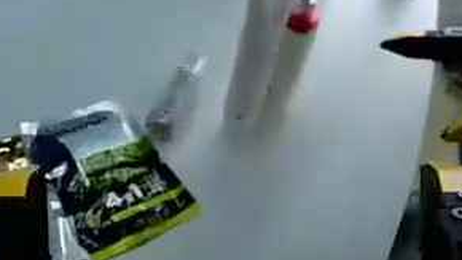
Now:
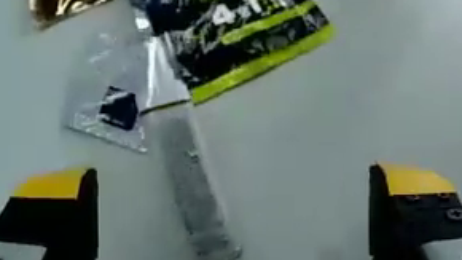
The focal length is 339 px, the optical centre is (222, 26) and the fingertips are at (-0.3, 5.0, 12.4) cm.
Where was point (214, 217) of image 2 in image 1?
out of view
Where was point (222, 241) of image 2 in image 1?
out of view
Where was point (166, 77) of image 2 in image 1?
[72, 244]
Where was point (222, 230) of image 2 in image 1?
out of view
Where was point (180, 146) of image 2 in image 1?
out of view
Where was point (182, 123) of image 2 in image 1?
out of view
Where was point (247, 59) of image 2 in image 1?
[133, 231]
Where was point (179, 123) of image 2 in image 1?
out of view
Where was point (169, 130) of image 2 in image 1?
out of view
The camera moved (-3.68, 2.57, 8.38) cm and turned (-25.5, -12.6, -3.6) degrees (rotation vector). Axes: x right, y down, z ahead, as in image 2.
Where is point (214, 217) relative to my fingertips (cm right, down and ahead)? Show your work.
Same point in image 1: out of view, so can't triangulate
Depth ≈ 13.6 cm
Right of the camera ≈ -0.4 cm
Down from the camera ≈ 8.7 cm
Offset = (right, down, depth) - fingertips = (-0.4, 8.7, 13.6) - (-0.3, 5.0, 12.4) = (-0.1, 3.7, 1.2) cm
Between the fingers? no
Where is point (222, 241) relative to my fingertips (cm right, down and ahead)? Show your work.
Same point in image 1: out of view, so can't triangulate
Depth ≈ 13.1 cm
Right of the camera ≈ 0.0 cm
Down from the camera ≈ 9.8 cm
Offset = (right, down, depth) - fingertips = (0.0, 9.8, 13.1) - (-0.3, 5.0, 12.4) = (0.3, 4.8, 0.7) cm
Between the fingers? no
